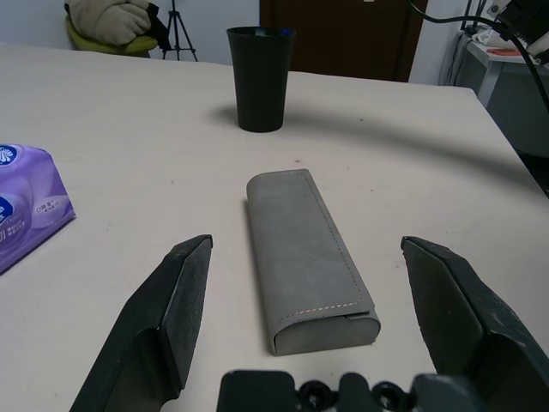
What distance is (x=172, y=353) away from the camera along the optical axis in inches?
3.12

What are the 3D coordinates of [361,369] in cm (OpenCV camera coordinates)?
(4.5, 8.4, 17.3)

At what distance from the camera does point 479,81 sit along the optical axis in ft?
5.064

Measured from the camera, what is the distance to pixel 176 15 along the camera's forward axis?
2096 millimetres

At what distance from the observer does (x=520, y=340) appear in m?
0.068

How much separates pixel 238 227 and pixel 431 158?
0.245 metres

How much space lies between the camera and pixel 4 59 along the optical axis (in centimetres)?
75.4

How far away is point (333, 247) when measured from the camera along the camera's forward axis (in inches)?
8.24

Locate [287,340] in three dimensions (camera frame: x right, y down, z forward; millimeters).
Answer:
(7, 69, 174)

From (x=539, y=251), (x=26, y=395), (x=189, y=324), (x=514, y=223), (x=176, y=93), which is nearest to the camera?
(x=189, y=324)

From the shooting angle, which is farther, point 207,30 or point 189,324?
point 207,30

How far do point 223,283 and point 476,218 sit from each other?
0.219m

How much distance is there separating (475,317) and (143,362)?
0.075 m

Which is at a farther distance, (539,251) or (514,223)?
(514,223)

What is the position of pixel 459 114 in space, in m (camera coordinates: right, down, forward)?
(0.279, -0.140, 0.505)

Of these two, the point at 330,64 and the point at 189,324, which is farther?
the point at 330,64

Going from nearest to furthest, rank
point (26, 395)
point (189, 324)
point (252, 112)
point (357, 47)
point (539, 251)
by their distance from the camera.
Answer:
point (189, 324) → point (26, 395) → point (539, 251) → point (252, 112) → point (357, 47)

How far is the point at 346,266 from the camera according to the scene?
19.6 centimetres

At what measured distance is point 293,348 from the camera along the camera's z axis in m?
0.177

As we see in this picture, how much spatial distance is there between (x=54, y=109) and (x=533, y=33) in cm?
58.3

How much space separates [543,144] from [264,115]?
163.3 cm

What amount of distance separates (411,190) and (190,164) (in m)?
0.225

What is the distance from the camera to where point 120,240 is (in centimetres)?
25.3
